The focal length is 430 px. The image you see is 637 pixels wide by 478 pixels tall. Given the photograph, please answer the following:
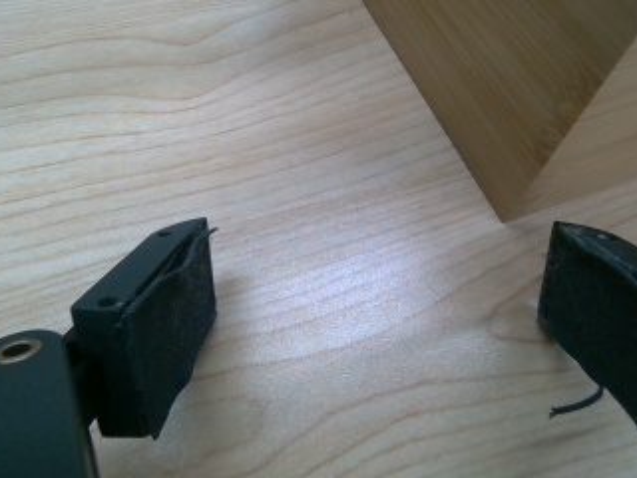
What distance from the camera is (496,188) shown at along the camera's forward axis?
0.108 m

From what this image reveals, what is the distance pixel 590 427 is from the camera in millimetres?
90

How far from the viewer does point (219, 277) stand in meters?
0.109

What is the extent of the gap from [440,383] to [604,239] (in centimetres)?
4.5

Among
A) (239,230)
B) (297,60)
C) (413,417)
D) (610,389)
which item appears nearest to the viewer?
(610,389)

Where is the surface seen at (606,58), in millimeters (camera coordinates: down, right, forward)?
(-29, 46, 67)

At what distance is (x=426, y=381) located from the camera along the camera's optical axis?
0.095m

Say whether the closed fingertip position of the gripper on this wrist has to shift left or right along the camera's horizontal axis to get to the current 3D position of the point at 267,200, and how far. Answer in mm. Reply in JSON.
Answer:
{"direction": "left", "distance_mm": 28}

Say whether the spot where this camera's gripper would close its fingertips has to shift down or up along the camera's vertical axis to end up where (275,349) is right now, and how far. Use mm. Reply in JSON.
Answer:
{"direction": "down", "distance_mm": 23}

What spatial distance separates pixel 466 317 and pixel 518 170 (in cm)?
3.6

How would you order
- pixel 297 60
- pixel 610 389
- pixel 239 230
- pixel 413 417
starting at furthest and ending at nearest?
1. pixel 297 60
2. pixel 239 230
3. pixel 413 417
4. pixel 610 389

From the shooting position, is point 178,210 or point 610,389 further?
point 178,210

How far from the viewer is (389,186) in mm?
119

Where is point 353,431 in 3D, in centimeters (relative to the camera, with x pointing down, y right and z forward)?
(4.1, 0.7, 9.2)

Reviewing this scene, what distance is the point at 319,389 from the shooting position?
9.6cm

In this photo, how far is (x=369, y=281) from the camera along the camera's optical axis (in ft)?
0.350

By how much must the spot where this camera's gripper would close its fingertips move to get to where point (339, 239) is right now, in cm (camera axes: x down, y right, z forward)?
(-0.2, -0.9, 0.1)

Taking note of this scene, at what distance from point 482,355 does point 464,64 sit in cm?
7.0

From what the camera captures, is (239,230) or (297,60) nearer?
(239,230)

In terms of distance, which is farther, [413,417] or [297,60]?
[297,60]

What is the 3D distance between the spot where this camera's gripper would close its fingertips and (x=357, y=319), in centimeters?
2.0

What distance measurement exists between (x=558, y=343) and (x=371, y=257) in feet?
0.157

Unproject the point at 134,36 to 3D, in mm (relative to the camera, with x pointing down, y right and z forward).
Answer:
(-68, -62, 148)

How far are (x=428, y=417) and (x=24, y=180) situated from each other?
12.3cm

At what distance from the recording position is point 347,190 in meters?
0.118

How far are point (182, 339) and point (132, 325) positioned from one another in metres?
0.016

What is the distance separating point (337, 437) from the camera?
9.1 cm
